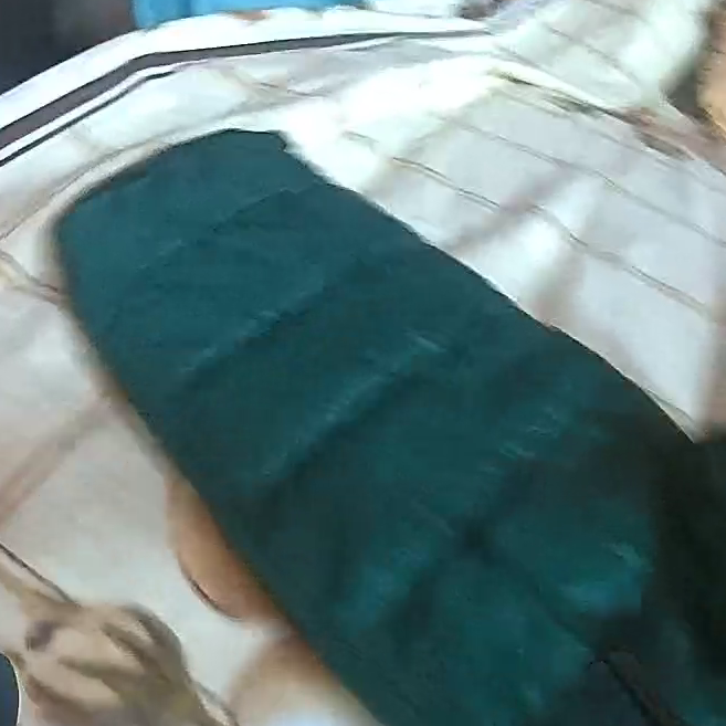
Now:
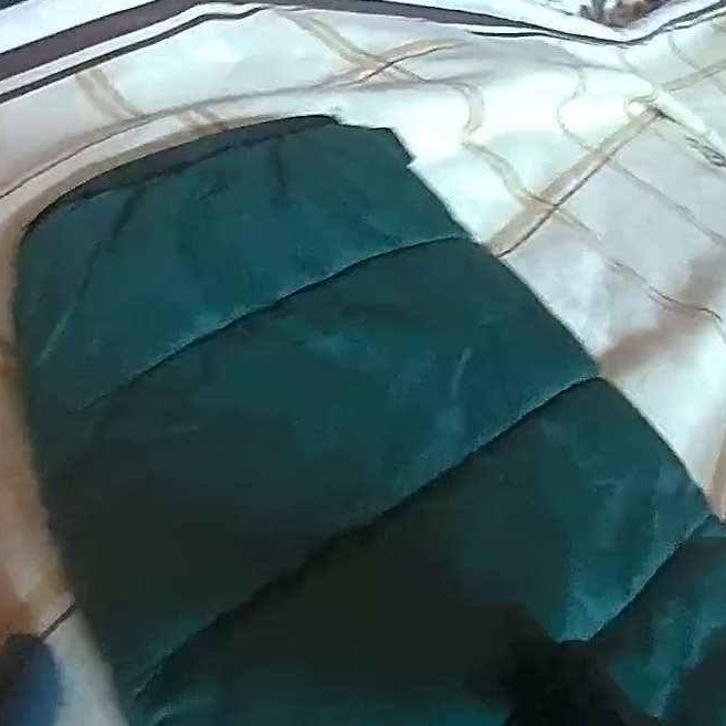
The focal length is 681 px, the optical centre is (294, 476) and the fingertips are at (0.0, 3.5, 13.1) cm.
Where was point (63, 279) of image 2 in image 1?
[87, 240]
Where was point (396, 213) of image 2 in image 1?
[282, 178]
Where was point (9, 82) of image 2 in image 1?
[16, 144]
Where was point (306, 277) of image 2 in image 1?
[222, 216]
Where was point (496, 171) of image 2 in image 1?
[365, 145]
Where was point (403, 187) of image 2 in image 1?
[283, 161]
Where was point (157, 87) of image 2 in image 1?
[122, 131]
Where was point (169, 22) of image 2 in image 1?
[121, 86]
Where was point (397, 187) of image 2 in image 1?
[278, 161]
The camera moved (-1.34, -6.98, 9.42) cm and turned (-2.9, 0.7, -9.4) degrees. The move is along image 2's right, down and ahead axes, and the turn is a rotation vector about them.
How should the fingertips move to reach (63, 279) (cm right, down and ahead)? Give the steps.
Match in image 1: (87, 240)
Lens distortion: too large to triangulate
Estimated depth ≈ 14.1 cm
Right of the camera ≈ -5.1 cm
Down from the camera ≈ -4.4 cm
From the fingertips = (right, down, depth) − fingertips = (-5.1, -4.4, 14.1) − (0.0, 3.5, 13.1) = (-5.1, -7.9, 1.0) cm
Would the fingertips close on that exact spot? no
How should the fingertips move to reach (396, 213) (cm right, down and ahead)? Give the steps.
Match in image 1: (282, 178)
Lens distortion: too large to triangulate
Estimated depth ≈ 15.7 cm
Right of the camera ≈ 2.5 cm
Down from the camera ≈ -6.4 cm
From the fingertips = (right, down, depth) − fingertips = (2.5, -6.4, 15.7) − (0.0, 3.5, 13.1) = (2.5, -9.9, 2.6) cm
Would the fingertips close on that exact spot? no
